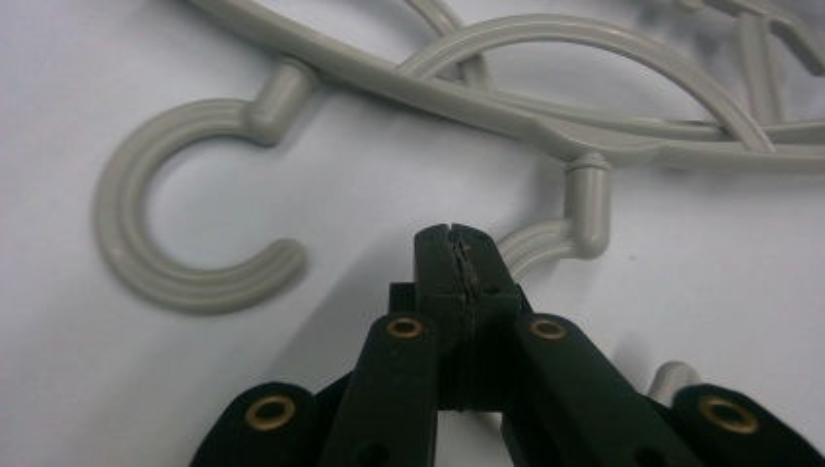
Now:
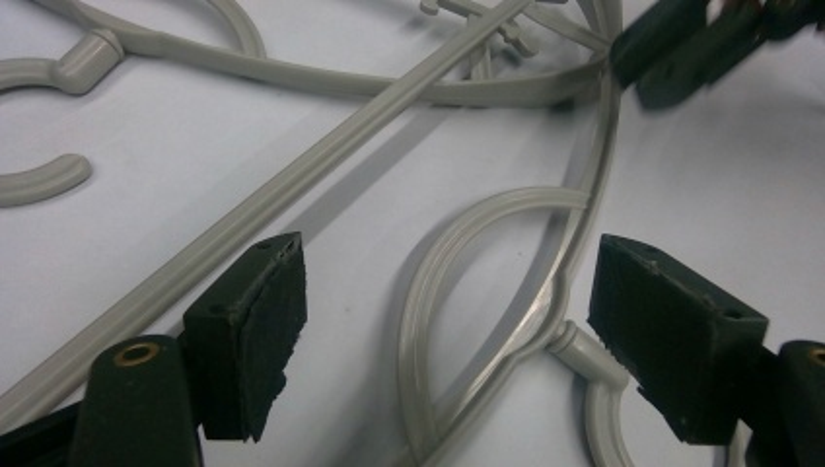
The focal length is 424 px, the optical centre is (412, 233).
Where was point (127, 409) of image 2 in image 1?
on the gripper
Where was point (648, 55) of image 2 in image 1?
moved
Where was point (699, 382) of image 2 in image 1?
on the gripper
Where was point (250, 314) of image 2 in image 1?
on the gripper
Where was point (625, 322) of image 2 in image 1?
on the gripper
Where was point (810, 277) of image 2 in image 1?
out of view
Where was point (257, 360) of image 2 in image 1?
on the gripper
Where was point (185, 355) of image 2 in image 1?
on the gripper
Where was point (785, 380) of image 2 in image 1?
on the gripper
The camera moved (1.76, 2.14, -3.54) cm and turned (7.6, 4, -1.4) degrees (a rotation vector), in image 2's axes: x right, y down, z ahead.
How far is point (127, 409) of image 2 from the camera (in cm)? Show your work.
Same point in image 1: it moves with the camera, so can't triangulate
Depth ≈ 5.3 cm
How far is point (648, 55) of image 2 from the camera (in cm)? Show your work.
Same point in image 1: it moved, so can't triangulate
Depth ≈ 16.6 cm
